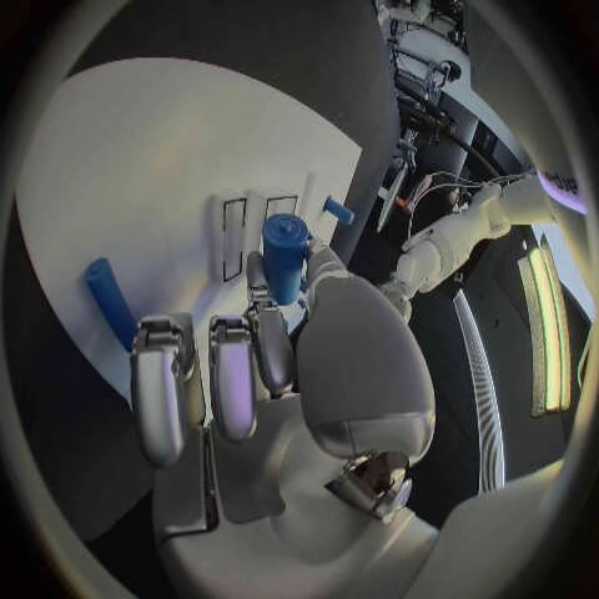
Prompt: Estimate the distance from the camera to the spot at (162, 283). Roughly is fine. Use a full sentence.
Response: The estimated depth of the spot at (162, 283) from the camera is 93 millimetres.

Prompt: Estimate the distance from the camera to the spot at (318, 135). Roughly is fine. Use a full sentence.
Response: The spot at (318, 135) is at a depth of 147 millimetres.

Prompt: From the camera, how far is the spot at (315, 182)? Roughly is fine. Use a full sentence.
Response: The camera is separated from the spot at (315, 182) by 187 millimetres.

